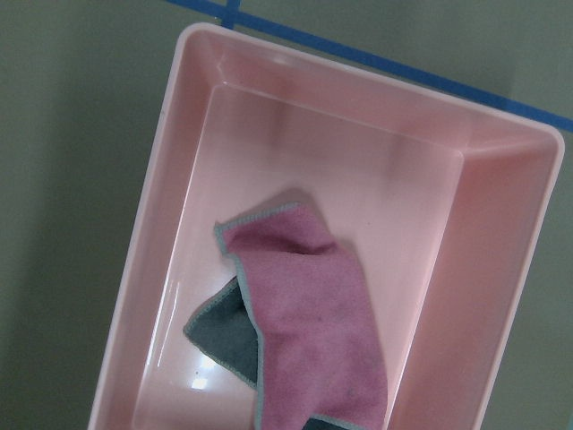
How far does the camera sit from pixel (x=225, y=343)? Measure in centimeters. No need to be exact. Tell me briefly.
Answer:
The range from the camera to pixel (x=225, y=343) is 34 cm.
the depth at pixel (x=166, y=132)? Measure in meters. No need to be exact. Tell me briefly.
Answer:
The camera sees pixel (x=166, y=132) at a depth of 0.24 m.
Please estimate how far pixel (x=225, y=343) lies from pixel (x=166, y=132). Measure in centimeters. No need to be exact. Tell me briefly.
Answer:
The 3D distance between pixel (x=225, y=343) and pixel (x=166, y=132) comes to 19 cm.
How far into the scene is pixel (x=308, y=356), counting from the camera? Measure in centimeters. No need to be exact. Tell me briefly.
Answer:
From the lens, pixel (x=308, y=356) is about 33 cm away.
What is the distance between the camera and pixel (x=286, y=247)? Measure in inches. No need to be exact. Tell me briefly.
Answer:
Pixel (x=286, y=247) has a depth from the camera of 13 in.
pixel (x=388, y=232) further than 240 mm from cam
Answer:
yes
